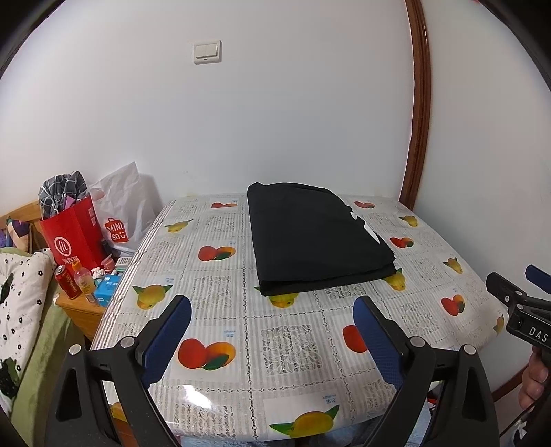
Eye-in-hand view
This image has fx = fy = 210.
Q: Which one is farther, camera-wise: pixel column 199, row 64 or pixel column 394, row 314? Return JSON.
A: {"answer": "pixel column 199, row 64"}
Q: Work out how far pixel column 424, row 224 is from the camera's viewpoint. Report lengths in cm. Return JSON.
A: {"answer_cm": 59.9}
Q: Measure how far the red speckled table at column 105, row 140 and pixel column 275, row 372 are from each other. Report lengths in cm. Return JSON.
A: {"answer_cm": null}
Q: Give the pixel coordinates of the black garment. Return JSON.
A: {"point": [315, 237]}
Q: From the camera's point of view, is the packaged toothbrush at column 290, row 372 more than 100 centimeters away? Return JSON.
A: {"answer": null}
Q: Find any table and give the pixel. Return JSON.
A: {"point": [289, 344]}
